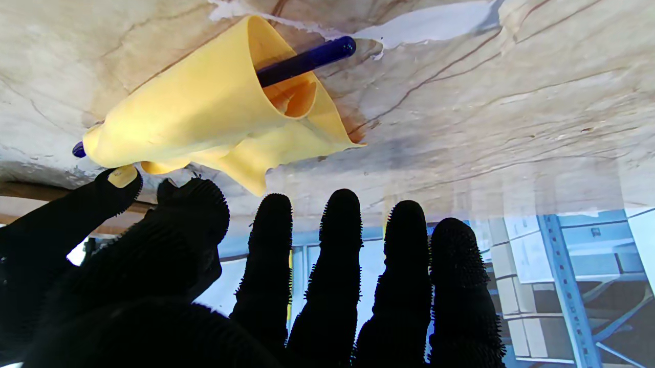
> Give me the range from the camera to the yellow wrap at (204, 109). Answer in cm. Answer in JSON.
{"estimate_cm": 9.2}
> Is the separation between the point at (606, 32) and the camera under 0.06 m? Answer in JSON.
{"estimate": false}
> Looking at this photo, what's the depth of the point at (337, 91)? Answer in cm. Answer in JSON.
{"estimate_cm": 11.8}
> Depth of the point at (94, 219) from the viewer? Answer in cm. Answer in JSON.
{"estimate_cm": 14.3}
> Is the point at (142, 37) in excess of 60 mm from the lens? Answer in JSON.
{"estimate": true}
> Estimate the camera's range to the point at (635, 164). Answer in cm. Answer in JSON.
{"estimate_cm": 19.0}
